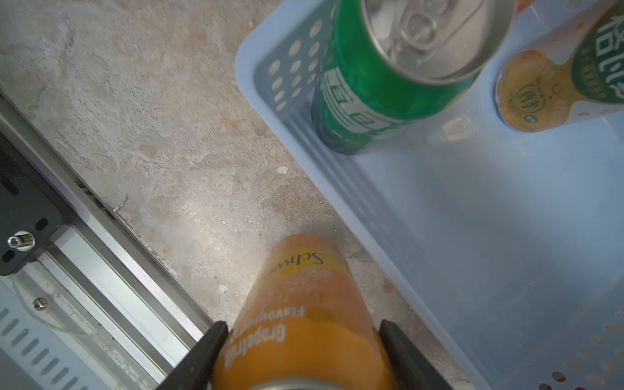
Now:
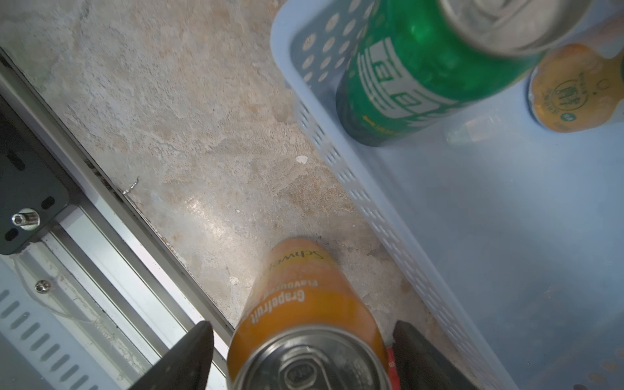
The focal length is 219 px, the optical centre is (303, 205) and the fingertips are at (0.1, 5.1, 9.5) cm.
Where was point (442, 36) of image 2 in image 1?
[380, 69]
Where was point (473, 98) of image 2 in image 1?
[418, 117]
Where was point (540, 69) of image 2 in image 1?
[504, 74]
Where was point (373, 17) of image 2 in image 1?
[330, 40]
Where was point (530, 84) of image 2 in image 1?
[496, 89]
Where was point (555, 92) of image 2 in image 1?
[517, 95]
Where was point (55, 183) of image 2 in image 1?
[48, 205]
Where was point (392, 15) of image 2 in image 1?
[339, 48]
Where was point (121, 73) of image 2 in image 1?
[106, 97]
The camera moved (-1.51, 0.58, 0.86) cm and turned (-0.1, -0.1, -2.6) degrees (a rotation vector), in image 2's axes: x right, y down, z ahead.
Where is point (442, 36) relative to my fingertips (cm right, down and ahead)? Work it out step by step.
Same point in image 1: (380, 69)
Lens distortion: small
With the camera's turn undone = (380, 69) rotated by (0.1, 0.1, 2.6) degrees = (387, 72)
Disparity in x = 387 - 442 = -55 px
Pixels from centre = 387 - 303 = 84 px
Depth = (focal length * move right - pixels from centre * move ahead) / disparity = (219 * (-1.51) - 84 * 0.86) / (-55) = (-330.69 - 72.24) / (-55) = -402.93 / (-55) = 7.3 cm
Right of the camera ~ 4.7 cm
Down from the camera ~ -5.3 cm
Offset = (right, down, depth) - fingertips = (4.7, -5.3, 7.3) - (0.1, 5.1, 9.5) = (4.6, -10.4, -2.2) cm
If I closed now, would that point be between the fingertips? no
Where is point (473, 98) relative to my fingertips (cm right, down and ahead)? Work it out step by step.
Same point in image 1: (418, 117)
Lens distortion: small
With the camera's turn undone = (418, 117) rotated by (0.1, 0.1, 2.6) degrees = (422, 122)
Disparity in x = 422 - 473 = -51 px
Pixels from centre = 422 - 303 = 119 px
Depth = (focal length * move right - pixels from centre * move ahead) / disparity = (219 * (-1.51) - 119 * 0.86) / (-51) = (-330.69 - 102.34) / (-51) = -433.03 / (-51) = 8.5 cm
Right of the camera ~ 6.6 cm
Down from the camera ~ -3.9 cm
Offset = (right, down, depth) - fingertips = (6.6, -3.9, 8.5) - (0.1, 5.1, 9.5) = (6.5, -9.0, -1.0) cm
If I closed now, would that point be between the fingertips? no
